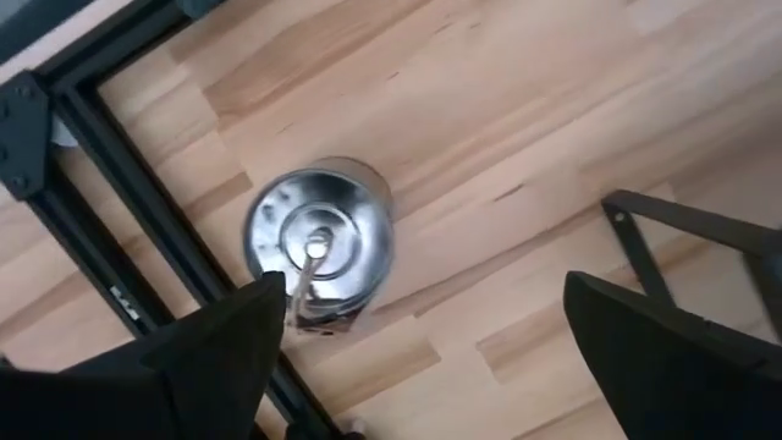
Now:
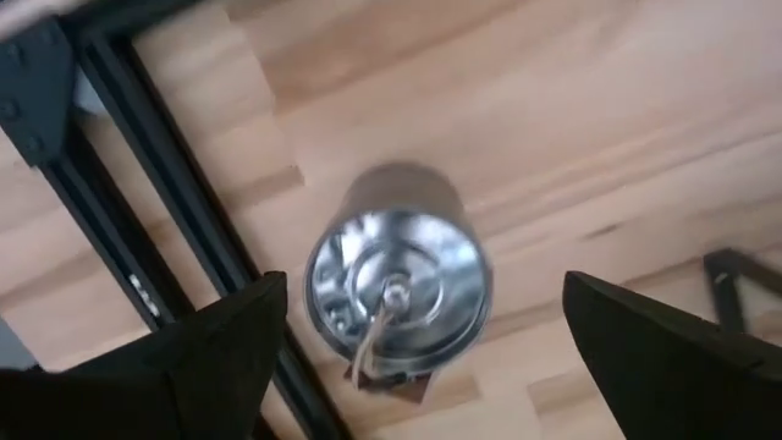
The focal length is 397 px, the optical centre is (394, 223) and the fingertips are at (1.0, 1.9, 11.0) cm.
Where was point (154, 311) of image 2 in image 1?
[134, 316]
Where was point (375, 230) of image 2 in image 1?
[295, 198]
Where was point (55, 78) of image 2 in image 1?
[35, 124]
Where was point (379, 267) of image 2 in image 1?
[302, 228]
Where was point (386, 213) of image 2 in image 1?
[299, 180]
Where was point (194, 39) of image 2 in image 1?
[147, 79]
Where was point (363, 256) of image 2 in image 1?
[287, 221]
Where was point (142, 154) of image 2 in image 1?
[113, 180]
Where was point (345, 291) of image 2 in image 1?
[277, 248]
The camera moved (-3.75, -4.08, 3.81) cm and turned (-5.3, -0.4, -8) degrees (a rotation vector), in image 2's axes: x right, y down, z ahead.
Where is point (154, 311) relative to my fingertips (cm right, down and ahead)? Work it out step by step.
Match in image 1: (134, 316)
Lens distortion: small
Corrected for the turn = (134, 316) rotated by (5.3, 0.4, 8) degrees = (134, 242)
Shift in y = 242 - 311 = -69 px
Pixels from centre = 242 - 223 = 19 px
Depth = (focal length * move down - pixels from centre * move ahead) / shift = (397 * (-4.08) - 19 * 3.81) / (-69) = (-1619.76 - 72.39) / (-69) = -1692.15 / (-69) = 24.5 cm
Right of the camera ~ -15.0 cm
Down from the camera ~ 5.4 cm
From the fingertips = (right, down, depth) - fingertips = (-15.0, 5.4, 24.5) - (1.0, 1.9, 11.0) = (-16.0, 3.5, 13.5) cm
Between the fingers? no
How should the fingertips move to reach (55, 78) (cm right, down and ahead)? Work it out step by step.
Match in image 1: (35, 124)
Lens distortion: small
Corrected for the turn = (35, 124) rotated by (5.3, 0.4, 8) degrees = (48, 34)
Shift in y = 34 - 78 = -44 px
Pixels from centre = 34 - 223 = -189 px
Depth = (focal length * move down - pixels from centre * move ahead) / shift = (397 * (-4.08) - (-189) * 3.81) / (-44) = (-1619.76 - (-720.09)) / (-44) = -899.67 / (-44) = 20.4 cm
Right of the camera ~ -17.6 cm
Down from the camera ~ -7.6 cm
From the fingertips = (right, down, depth) - fingertips = (-17.6, -7.6, 20.4) - (1.0, 1.9, 11.0) = (-18.6, -9.5, 9.4) cm
Between the fingers? no
